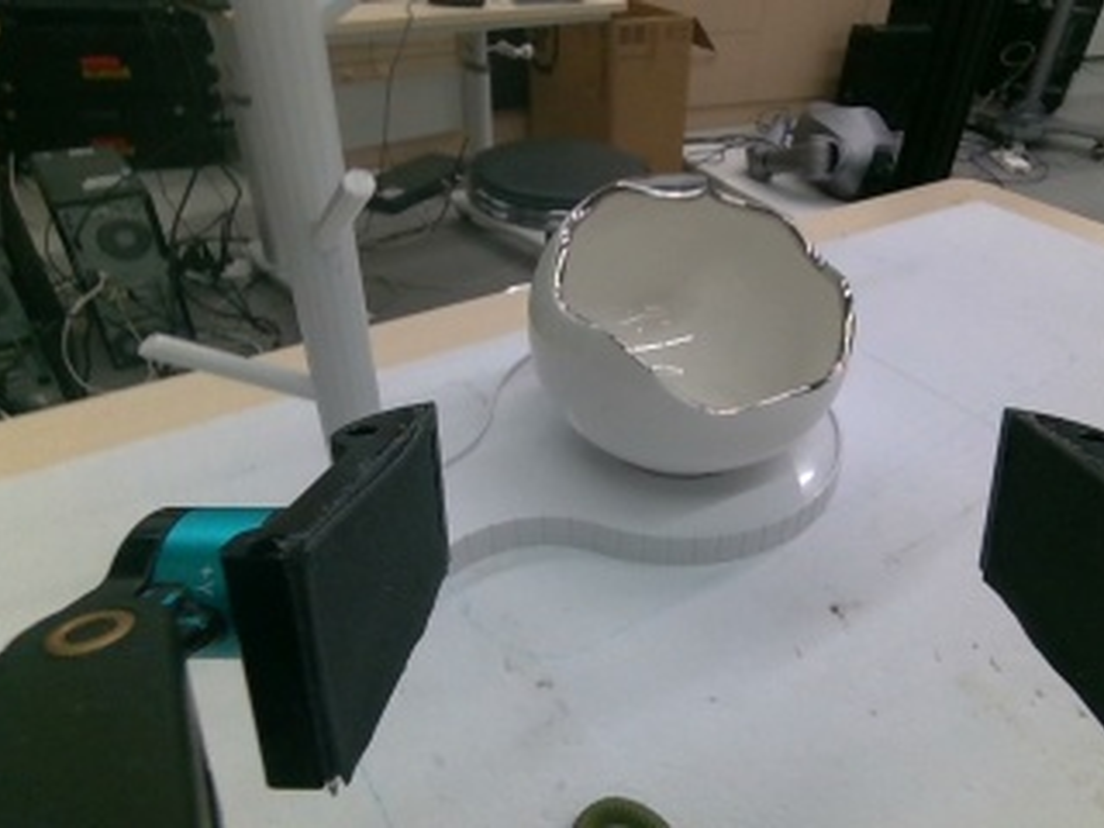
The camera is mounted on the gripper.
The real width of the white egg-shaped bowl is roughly 13 cm.
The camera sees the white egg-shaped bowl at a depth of 35 cm.
